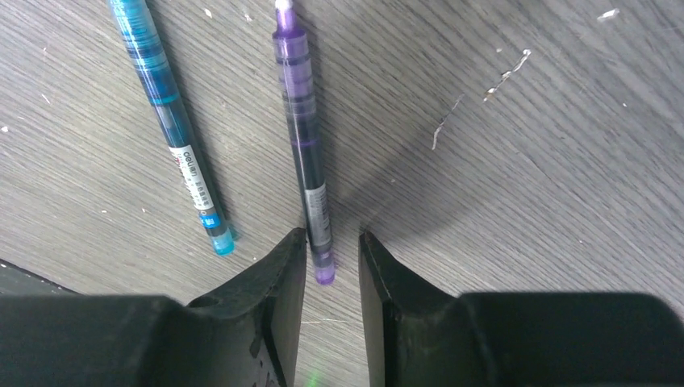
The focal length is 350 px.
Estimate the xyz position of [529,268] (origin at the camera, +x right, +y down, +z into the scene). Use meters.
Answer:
(0.081, 0.030, 0.146)

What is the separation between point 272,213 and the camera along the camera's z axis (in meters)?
0.149

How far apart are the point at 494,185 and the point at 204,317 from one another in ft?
0.354

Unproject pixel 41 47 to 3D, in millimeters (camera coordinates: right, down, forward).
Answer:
(-98, -50, 115)

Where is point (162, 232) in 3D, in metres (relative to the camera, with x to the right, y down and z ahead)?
(-0.087, 0.017, 0.172)

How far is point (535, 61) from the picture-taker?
9.3 centimetres

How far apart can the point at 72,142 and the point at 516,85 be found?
165 millimetres

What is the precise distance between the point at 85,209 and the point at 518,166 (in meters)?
0.193

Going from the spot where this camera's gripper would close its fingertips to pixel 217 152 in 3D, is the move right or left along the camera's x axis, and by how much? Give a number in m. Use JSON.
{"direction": "left", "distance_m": 0.043}

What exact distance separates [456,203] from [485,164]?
0.064 ft

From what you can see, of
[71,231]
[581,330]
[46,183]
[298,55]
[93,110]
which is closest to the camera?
[581,330]

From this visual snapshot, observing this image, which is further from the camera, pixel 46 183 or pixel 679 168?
pixel 46 183

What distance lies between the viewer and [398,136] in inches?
4.53

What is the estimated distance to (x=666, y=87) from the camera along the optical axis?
3.60 inches

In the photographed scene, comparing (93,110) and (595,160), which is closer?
(595,160)

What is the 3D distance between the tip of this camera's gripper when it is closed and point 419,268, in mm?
43

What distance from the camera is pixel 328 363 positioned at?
240 mm

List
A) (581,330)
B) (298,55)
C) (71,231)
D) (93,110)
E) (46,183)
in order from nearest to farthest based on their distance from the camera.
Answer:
(581,330), (298,55), (93,110), (46,183), (71,231)

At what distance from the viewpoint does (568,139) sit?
0.105 meters

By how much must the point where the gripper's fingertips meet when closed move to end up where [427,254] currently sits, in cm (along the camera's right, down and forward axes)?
(4.2, 0.6, 0.1)

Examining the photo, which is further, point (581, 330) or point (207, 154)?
point (207, 154)

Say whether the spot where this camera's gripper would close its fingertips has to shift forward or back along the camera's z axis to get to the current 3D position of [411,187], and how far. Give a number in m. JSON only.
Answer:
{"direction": "back", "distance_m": 0.022}

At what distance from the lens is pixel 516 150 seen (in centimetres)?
11.1

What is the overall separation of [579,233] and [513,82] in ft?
0.225

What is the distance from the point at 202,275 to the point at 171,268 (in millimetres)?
18

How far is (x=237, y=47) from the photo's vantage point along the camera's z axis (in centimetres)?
10.4

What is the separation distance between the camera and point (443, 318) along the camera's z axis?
4.2 centimetres
